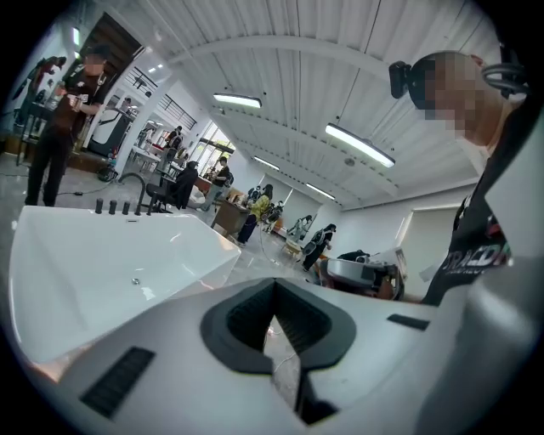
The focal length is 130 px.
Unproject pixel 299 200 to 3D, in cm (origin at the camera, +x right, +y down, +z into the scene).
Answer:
(101.4, -62.3, 465.9)

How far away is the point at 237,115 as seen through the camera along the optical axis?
109.69 inches

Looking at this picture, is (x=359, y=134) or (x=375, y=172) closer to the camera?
(x=359, y=134)

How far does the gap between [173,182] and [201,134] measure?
4430mm

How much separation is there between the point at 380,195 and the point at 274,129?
3.33m

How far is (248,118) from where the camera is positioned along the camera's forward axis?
8.978 feet

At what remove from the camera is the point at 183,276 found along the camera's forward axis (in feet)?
3.26

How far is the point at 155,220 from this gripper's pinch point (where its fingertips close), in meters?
1.15

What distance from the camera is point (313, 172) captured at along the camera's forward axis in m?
4.26

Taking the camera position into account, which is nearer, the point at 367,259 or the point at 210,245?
the point at 367,259

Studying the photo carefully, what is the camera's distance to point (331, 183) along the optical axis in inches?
169.31

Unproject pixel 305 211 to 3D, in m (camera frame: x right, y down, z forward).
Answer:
(1.232, -0.214, 4.646)

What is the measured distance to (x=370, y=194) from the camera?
3303mm

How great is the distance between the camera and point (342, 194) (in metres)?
4.23

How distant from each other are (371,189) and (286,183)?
2796 millimetres

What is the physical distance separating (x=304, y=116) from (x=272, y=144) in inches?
78.10

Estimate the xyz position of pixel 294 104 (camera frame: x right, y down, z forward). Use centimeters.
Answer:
(39.2, -196.5, 181.7)

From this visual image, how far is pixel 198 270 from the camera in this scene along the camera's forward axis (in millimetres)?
1124

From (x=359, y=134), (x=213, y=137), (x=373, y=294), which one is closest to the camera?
(x=373, y=294)

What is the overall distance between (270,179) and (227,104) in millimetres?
2842

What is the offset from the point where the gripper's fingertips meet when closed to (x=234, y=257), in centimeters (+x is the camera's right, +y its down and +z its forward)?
(-33.8, 30.4, 95.8)

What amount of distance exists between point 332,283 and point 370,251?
350.4 cm

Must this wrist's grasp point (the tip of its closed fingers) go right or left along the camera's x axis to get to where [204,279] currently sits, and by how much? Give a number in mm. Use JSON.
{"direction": "left", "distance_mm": 422}

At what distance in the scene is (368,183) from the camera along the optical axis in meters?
2.87

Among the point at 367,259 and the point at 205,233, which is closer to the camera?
the point at 367,259

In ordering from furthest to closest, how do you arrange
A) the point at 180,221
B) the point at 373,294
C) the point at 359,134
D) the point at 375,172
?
1. the point at 375,172
2. the point at 359,134
3. the point at 180,221
4. the point at 373,294

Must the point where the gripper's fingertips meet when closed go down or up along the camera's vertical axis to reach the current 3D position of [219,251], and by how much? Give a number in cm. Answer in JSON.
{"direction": "down", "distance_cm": 29.0}
